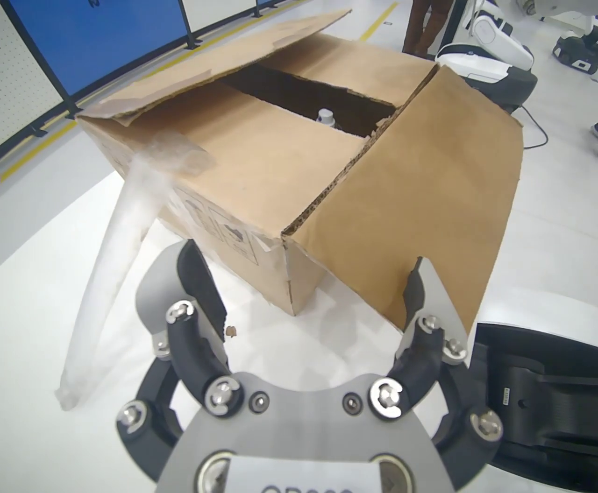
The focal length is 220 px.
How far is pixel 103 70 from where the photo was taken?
1639 millimetres

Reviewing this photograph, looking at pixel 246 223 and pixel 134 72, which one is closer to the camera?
pixel 246 223

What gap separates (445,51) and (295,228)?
2.30 m

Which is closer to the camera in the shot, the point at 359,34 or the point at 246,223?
the point at 246,223

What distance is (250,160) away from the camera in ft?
0.51

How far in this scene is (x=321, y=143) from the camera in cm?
16.7

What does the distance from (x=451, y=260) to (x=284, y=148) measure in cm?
14.1

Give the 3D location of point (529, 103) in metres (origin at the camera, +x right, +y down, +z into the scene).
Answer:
(1.975, -1.256, 1.750)

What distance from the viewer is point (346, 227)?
13.3 cm

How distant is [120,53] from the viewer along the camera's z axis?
66.94 inches

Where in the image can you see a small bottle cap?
(325, 115)

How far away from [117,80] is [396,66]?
2.63m

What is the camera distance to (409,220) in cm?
15.0

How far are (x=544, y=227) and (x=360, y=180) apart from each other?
1618 millimetres

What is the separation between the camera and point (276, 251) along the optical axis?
5.30 inches

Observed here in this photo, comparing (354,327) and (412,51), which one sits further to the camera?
(412,51)

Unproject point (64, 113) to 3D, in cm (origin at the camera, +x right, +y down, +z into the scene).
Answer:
(-182.6, -101.0, 153.6)

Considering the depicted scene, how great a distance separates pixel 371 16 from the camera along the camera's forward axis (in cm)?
300.9
